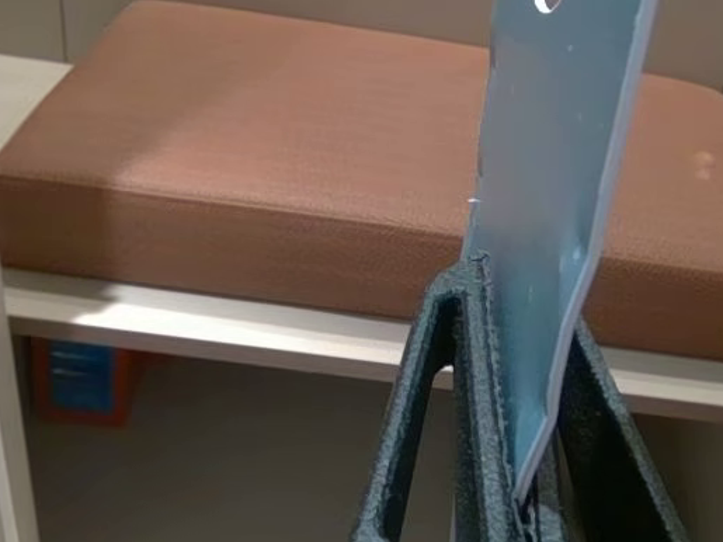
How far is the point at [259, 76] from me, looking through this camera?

approximately 89.7 centimetres

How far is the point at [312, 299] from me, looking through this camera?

approximately 73.7 centimetres

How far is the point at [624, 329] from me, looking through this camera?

approximately 73.5 centimetres

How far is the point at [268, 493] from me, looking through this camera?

approximately 104.5 centimetres

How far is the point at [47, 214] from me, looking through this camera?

approximately 71.4 centimetres

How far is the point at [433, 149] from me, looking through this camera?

approximately 80.9 centimetres

